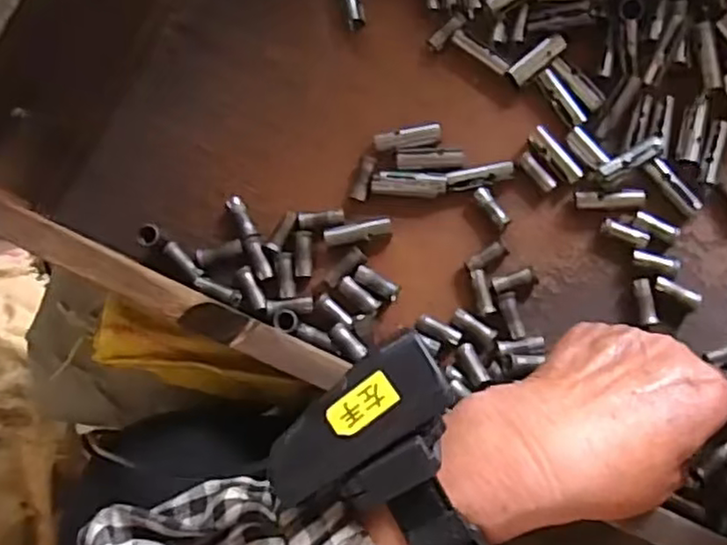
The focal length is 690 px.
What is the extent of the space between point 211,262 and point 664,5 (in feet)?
0.932

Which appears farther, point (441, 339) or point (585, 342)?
point (441, 339)

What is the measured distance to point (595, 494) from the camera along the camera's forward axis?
0.800 feet

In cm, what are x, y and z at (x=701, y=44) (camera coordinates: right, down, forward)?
(18.3, -12.4, 36.2)

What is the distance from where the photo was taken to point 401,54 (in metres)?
0.402

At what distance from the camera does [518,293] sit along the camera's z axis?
36.7cm

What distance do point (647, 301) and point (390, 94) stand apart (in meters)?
0.186

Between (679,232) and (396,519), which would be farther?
(679,232)

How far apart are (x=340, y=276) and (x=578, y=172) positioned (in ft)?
0.463

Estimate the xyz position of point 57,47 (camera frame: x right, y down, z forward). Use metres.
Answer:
(-0.144, -0.107, 0.344)

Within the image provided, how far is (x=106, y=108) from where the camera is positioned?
40.6 centimetres

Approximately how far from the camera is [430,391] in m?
0.236

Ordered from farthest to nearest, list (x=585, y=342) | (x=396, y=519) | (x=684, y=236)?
1. (x=684, y=236)
2. (x=585, y=342)
3. (x=396, y=519)

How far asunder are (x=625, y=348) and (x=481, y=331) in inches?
3.46

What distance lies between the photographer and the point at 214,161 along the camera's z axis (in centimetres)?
40.2

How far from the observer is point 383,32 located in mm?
403

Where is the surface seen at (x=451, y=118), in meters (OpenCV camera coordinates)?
(0.051, -0.089, 0.396)

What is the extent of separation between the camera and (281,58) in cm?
40.8

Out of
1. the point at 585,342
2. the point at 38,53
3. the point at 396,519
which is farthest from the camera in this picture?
the point at 38,53

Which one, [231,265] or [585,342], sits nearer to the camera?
[585,342]

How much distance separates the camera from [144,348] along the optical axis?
1.276 feet

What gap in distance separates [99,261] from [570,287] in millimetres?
233

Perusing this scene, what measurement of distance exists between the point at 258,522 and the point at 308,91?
0.244 metres
